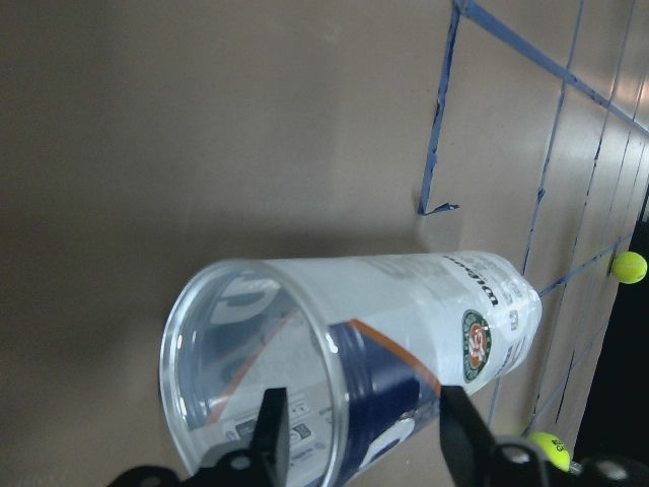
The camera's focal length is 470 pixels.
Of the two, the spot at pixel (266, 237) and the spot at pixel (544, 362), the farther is the spot at pixel (544, 362).
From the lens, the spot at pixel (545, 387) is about 29.6 inches away.
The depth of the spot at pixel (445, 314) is 7.2 inches.
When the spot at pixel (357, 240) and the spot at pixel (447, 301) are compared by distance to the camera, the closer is the spot at pixel (447, 301).
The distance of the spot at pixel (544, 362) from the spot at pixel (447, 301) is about 23.5 inches.
